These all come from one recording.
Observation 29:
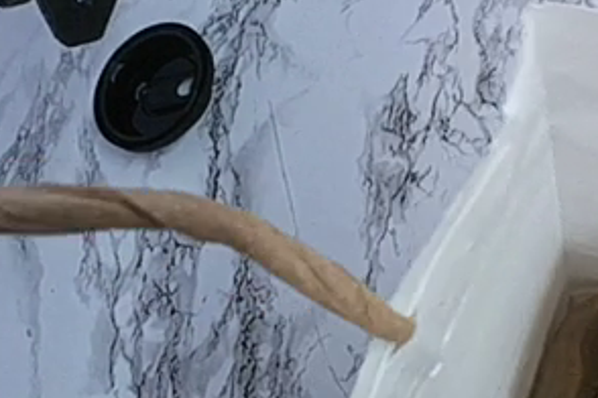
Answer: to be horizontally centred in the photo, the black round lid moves right.
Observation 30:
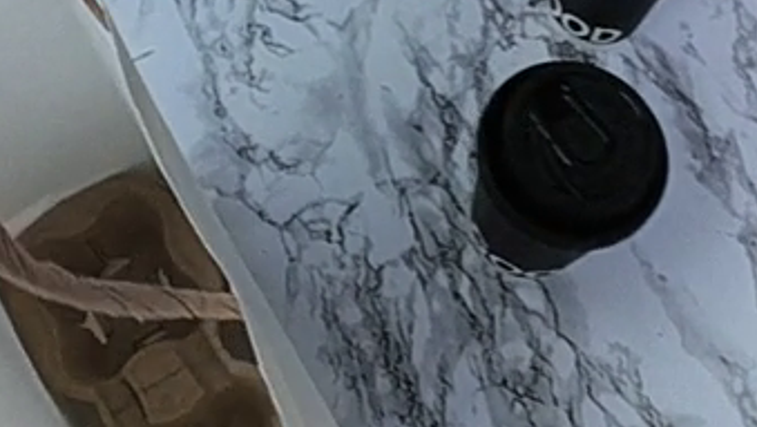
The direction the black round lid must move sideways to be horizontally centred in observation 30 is left.
